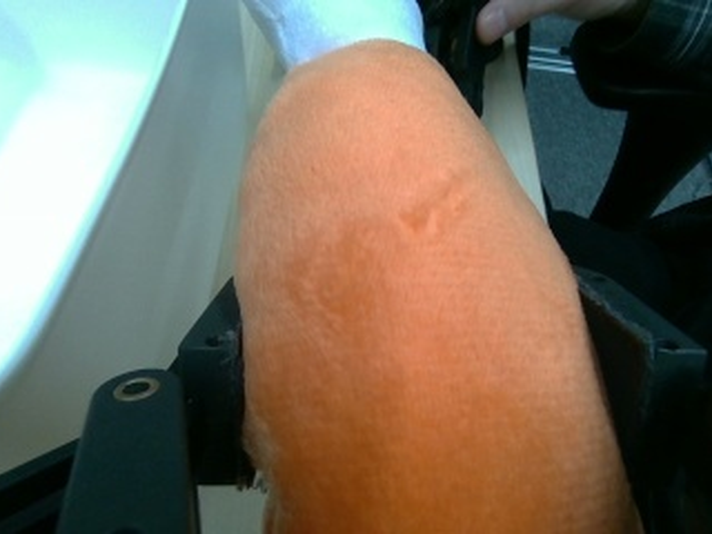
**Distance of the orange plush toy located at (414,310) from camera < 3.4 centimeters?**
No

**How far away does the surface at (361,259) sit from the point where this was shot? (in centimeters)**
7.3

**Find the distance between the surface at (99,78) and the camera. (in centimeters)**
30.3

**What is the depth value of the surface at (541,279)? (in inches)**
3.0

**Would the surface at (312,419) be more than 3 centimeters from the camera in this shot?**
Yes

